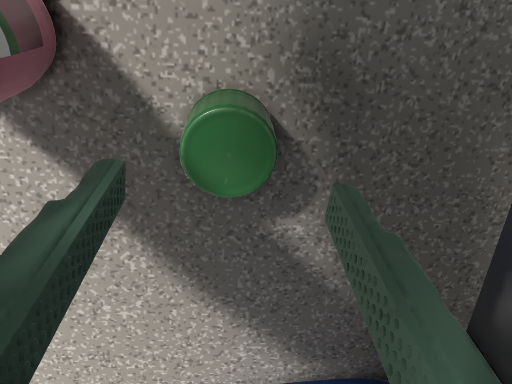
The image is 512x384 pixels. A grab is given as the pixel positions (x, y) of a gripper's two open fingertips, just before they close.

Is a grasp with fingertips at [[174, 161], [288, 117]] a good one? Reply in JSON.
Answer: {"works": true}

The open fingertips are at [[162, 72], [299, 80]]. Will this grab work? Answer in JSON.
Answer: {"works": false, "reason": "slips"}

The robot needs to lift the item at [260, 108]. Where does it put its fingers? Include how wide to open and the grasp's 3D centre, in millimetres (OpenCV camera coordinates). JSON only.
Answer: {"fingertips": [[164, 133], [293, 139]], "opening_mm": 70, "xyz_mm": [-14, -30, 229]}

